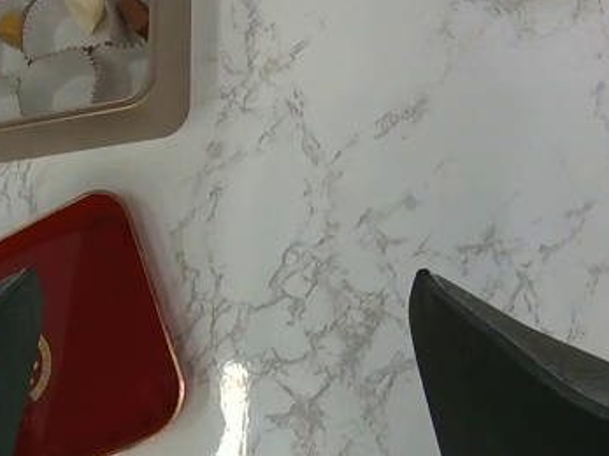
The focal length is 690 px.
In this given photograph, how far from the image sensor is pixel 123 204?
1.447ft

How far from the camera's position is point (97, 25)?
1.607ft

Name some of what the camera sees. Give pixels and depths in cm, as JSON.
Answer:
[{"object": "marble counter", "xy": [409, 123], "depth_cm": 42.8}, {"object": "square gold box", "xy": [172, 18], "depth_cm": 45.3}]

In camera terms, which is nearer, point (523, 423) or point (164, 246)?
point (523, 423)

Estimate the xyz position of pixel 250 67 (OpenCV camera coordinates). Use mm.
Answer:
(-38, -111, 467)

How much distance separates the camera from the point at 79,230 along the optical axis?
1.523 feet

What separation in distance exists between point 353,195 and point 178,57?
0.153 meters

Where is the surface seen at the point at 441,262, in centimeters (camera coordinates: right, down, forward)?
(7.7, 1.9, 40.3)

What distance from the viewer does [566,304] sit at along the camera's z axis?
1.251ft

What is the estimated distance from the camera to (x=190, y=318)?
1.419 feet

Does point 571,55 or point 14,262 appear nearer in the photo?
point 571,55

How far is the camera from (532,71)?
1.367 ft

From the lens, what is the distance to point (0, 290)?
0.410ft

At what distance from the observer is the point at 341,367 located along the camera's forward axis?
1.320 feet

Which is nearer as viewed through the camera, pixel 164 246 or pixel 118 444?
pixel 118 444

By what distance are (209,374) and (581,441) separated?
0.357 m

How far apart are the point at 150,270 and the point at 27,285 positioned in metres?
0.297

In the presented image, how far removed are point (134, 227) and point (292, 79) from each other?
0.469 ft
